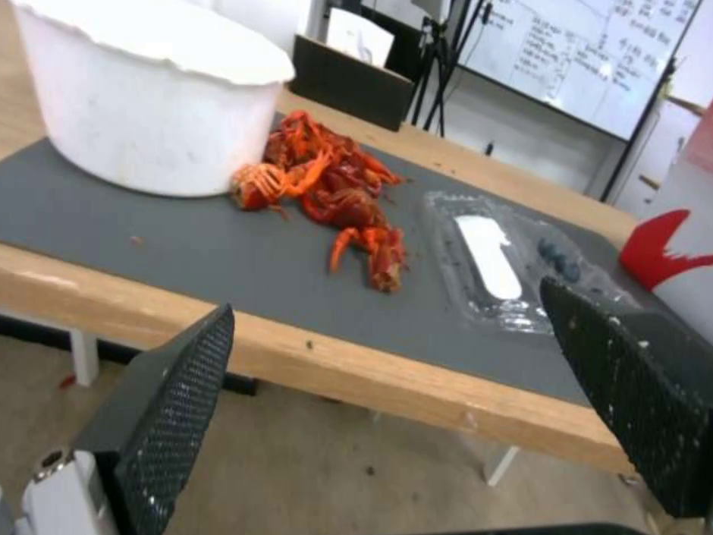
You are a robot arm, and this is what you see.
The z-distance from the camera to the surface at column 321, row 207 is 368 mm.
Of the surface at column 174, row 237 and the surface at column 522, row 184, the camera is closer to the surface at column 174, row 237.
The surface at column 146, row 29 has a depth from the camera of 393 mm.
